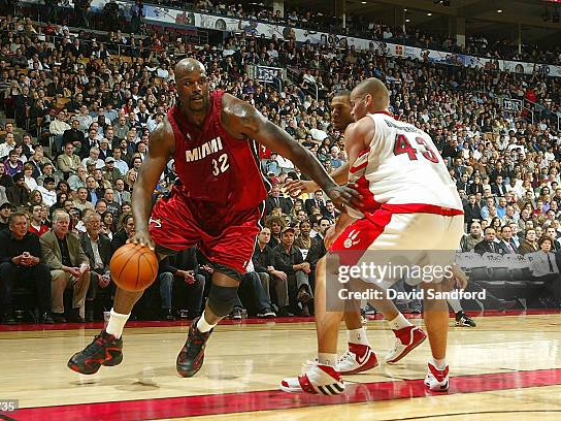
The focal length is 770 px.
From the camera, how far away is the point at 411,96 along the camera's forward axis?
2043 cm

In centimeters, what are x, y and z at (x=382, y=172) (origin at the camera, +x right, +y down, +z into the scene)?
(49, -18, 368)

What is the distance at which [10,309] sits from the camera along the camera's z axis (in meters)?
7.77

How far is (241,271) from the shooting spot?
411cm

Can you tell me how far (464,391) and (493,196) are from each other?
12.3 m

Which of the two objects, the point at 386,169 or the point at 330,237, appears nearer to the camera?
the point at 386,169

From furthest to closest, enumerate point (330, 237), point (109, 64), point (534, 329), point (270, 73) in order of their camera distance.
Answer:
point (270, 73)
point (109, 64)
point (534, 329)
point (330, 237)

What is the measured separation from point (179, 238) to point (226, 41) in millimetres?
15913

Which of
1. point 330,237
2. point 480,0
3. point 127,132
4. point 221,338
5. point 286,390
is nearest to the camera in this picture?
point 286,390

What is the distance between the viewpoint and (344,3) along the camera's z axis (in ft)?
89.1

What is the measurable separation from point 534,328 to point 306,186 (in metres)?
4.89

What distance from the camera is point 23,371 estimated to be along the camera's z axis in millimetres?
4190

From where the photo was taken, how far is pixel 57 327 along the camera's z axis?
7352mm

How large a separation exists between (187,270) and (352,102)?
484cm

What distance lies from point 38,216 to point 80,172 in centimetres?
187

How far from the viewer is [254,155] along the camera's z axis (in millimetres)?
4080

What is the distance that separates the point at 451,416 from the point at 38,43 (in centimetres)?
1283

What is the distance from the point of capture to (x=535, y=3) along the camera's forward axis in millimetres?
28094

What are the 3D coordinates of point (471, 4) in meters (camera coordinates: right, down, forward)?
(6.93, -7.46, 27.87)

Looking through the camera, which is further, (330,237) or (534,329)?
(534,329)

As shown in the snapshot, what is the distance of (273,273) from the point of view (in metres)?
9.16

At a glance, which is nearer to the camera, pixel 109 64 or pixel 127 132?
pixel 127 132

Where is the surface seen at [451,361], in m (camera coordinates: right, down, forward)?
(1.10, 0.98, 4.98)
